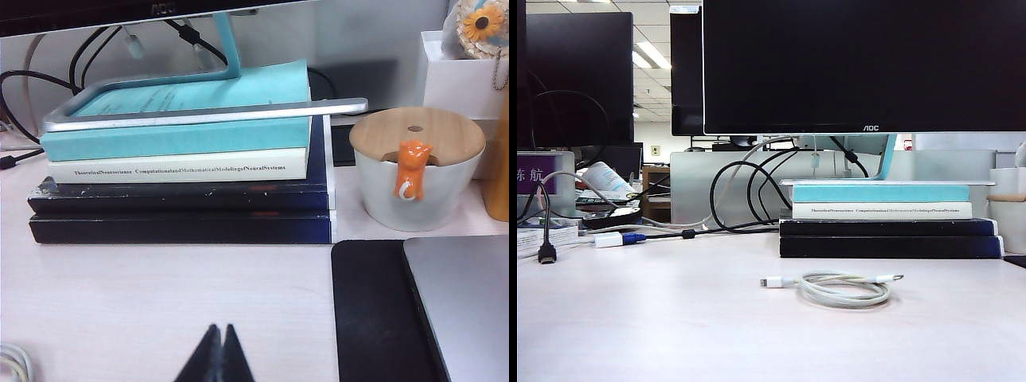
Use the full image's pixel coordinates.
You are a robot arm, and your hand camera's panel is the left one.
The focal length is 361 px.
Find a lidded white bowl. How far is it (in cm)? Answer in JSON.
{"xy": [415, 170], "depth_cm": 26.0}
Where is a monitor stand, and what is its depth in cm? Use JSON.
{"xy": [199, 111], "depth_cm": 34.0}
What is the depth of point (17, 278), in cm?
32.6
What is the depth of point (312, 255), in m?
0.31
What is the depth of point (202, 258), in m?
0.32
